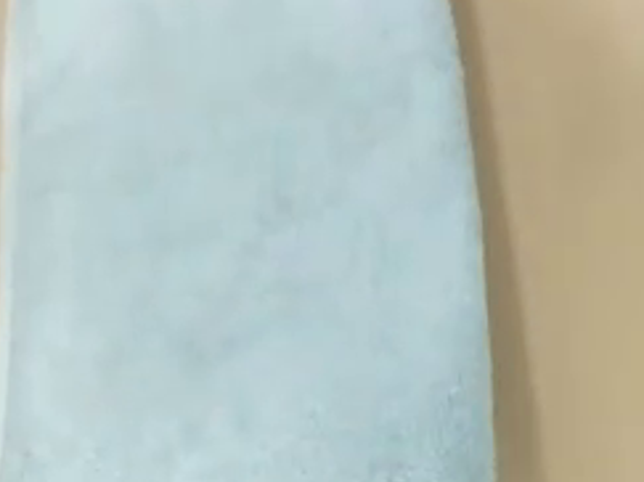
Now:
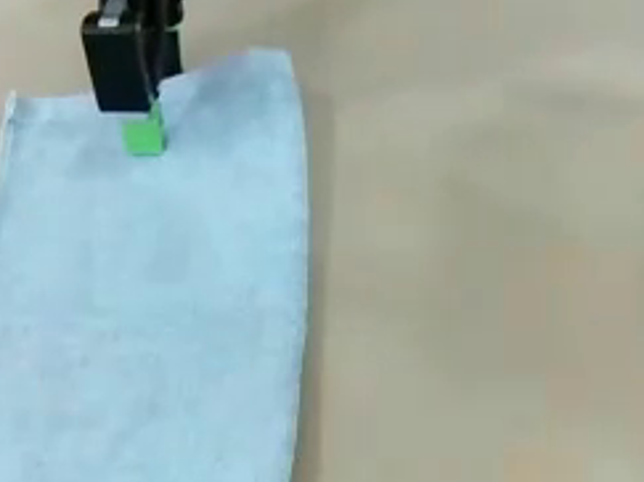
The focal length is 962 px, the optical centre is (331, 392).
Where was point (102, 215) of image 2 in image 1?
out of view
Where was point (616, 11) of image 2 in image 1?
out of view
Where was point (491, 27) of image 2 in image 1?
out of view
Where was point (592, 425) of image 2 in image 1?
out of view
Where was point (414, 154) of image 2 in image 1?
out of view
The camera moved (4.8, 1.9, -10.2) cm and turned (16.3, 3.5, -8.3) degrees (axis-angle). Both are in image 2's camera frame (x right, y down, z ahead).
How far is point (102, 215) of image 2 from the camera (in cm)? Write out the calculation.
In image 1: out of view, so can't triangulate
Estimated depth ≈ 51.1 cm
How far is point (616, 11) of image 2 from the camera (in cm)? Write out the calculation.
In image 1: out of view, so can't triangulate
Estimated depth ≈ 57.0 cm
